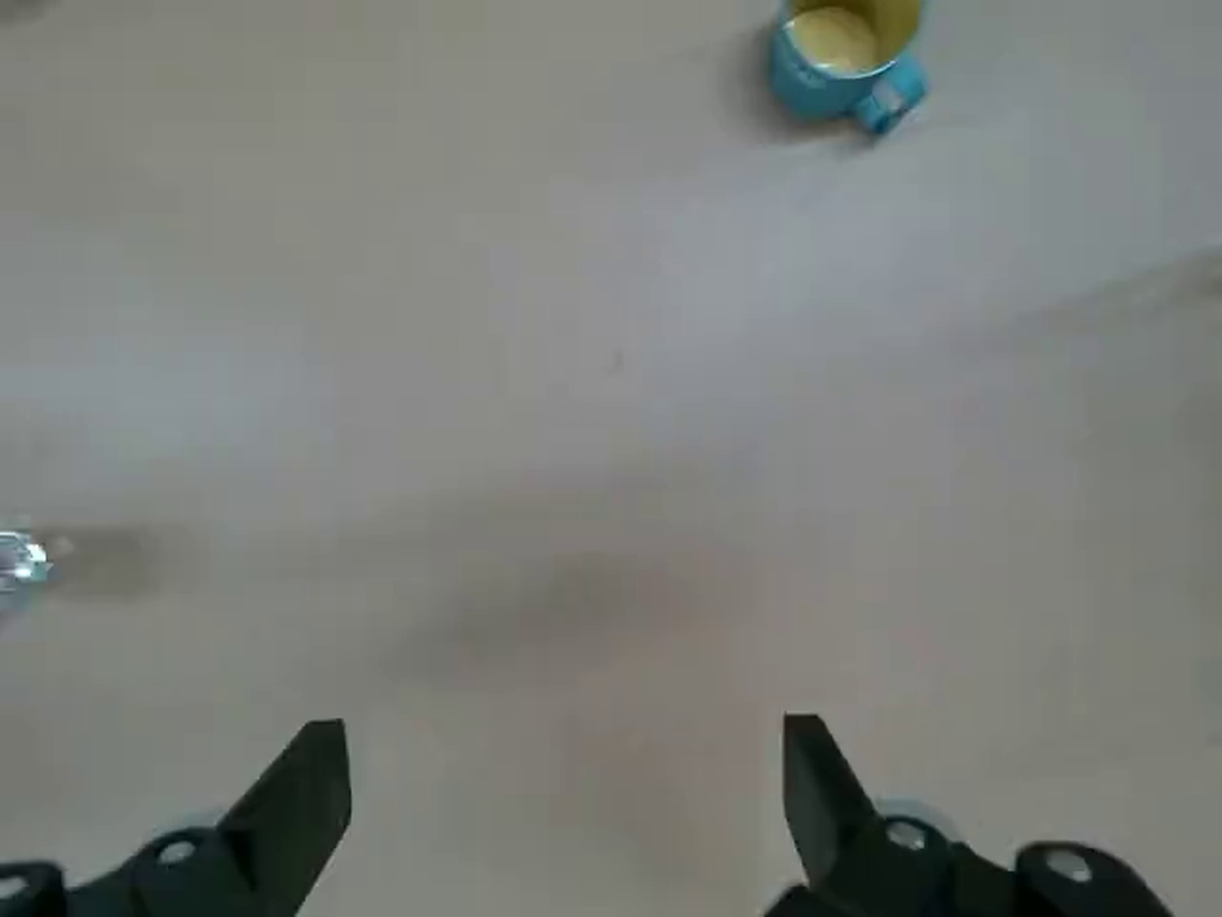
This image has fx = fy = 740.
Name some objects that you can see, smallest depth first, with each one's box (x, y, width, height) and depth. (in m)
blue mug: [769, 0, 157, 134]; 0.457 m
clear glass object: [0, 529, 53, 80]; 0.603 m

